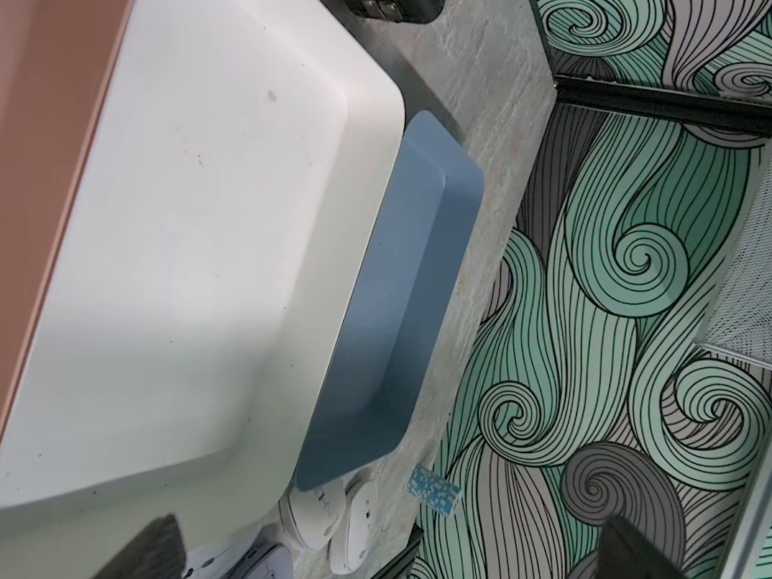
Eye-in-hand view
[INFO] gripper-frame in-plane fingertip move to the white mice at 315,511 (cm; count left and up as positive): +6.1, -27.5
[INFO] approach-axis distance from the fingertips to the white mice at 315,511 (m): 0.214
